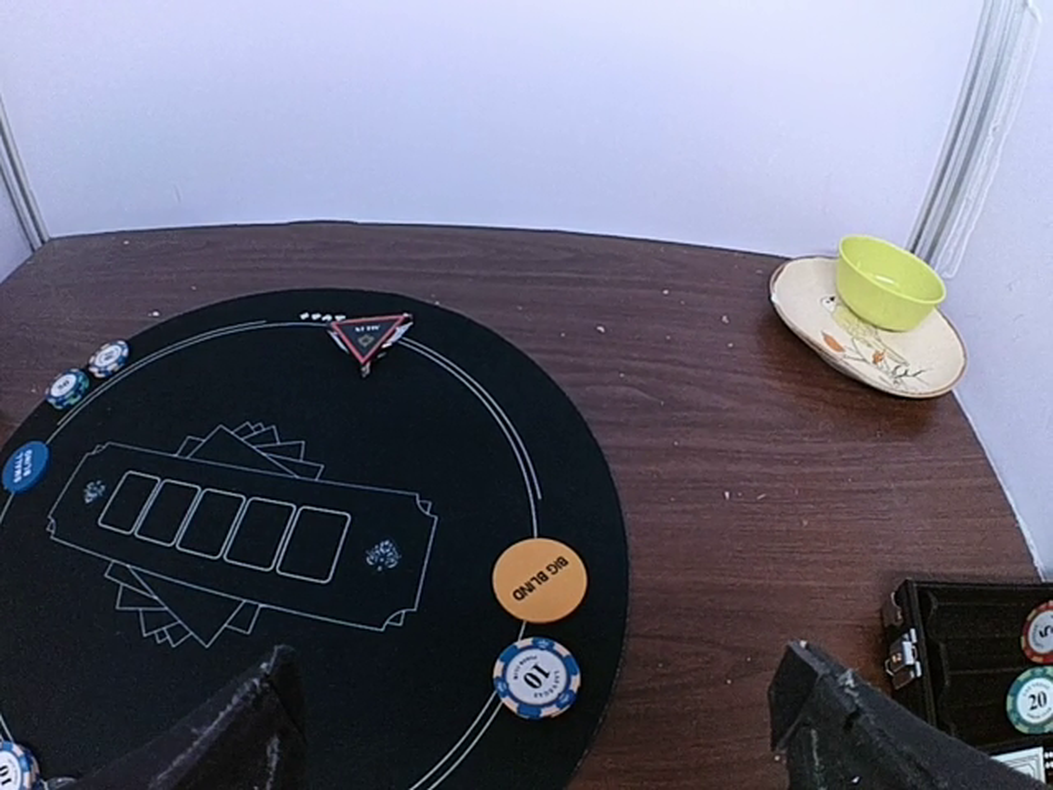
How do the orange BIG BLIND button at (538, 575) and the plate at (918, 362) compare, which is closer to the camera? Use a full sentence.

Between the plate at (918, 362) and the orange BIG BLIND button at (538, 575), the nearer to the camera turns out to be the orange BIG BLIND button.

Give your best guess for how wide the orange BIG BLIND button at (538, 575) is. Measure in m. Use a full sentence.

The physical width of the orange BIG BLIND button at (538, 575) comes out to 0.048 meters.

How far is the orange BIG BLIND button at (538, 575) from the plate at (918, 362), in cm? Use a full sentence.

The distance of the orange BIG BLIND button at (538, 575) from the plate at (918, 362) is about 37.8 centimeters.

